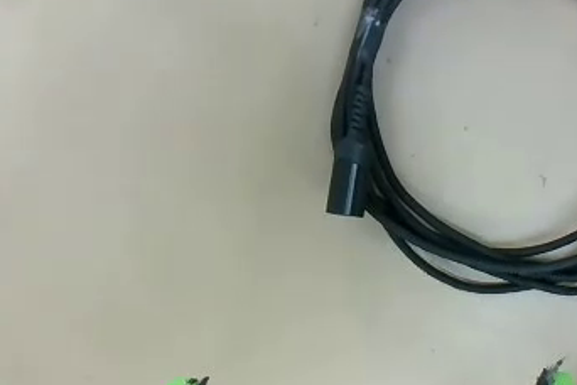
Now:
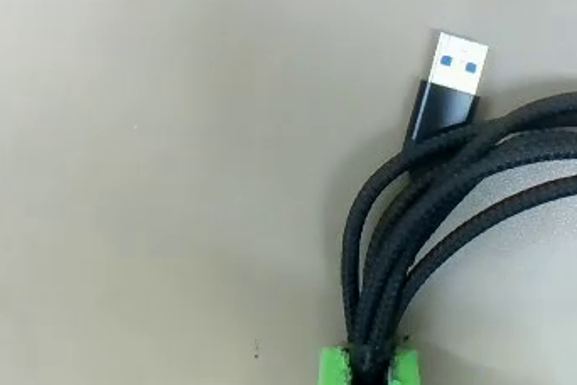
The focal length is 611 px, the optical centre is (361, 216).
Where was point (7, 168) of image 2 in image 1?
out of view
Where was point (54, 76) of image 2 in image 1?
out of view
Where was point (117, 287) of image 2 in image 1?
out of view
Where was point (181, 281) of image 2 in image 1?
out of view
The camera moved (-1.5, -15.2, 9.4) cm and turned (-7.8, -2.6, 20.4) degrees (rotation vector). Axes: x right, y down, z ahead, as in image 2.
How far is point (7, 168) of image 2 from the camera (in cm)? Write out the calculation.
Same point in image 1: out of view, so can't triangulate
Estimated depth: about 14.8 cm
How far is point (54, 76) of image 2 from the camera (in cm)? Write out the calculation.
Same point in image 1: out of view, so can't triangulate
Estimated depth: about 14.2 cm
